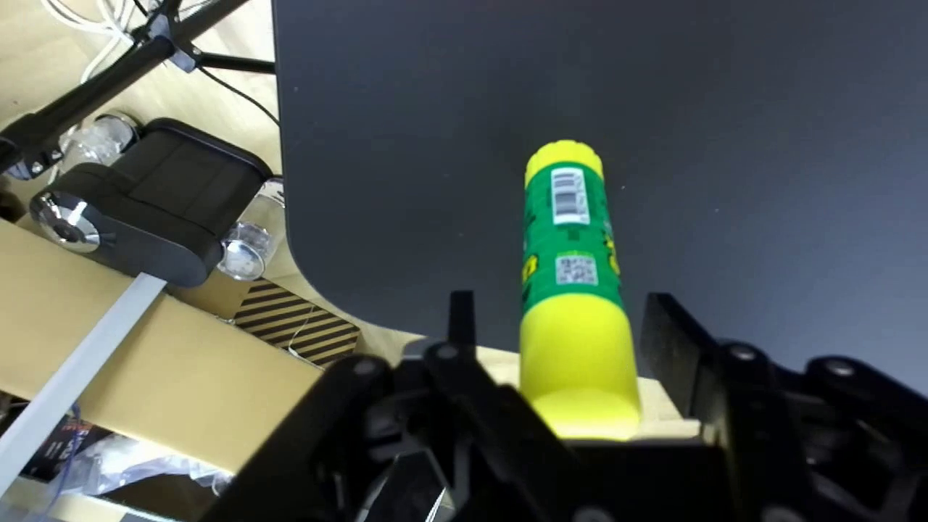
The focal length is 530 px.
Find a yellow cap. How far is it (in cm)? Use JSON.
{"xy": [562, 151], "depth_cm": 19.8}
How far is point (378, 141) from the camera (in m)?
0.212
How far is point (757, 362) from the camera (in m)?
0.120
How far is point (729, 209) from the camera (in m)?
0.216
